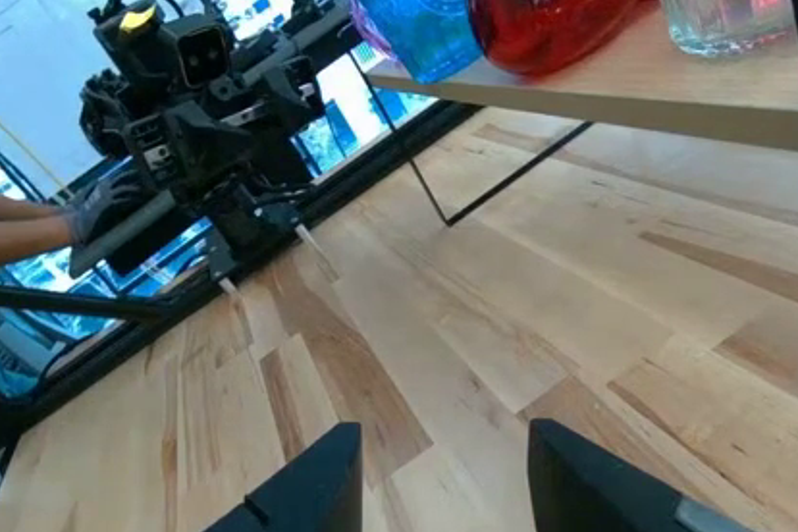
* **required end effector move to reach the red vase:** 0.047 m to the right, 0.083 m up and 0.171 m forward
